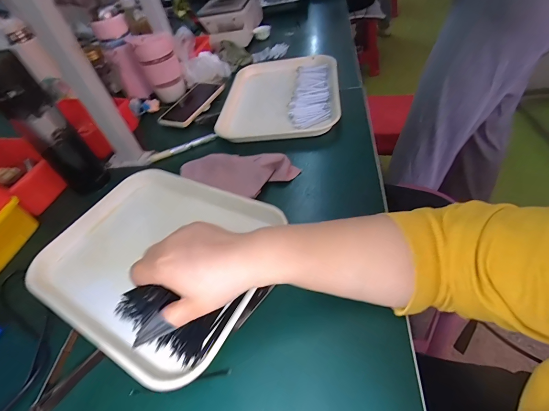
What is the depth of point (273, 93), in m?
0.587
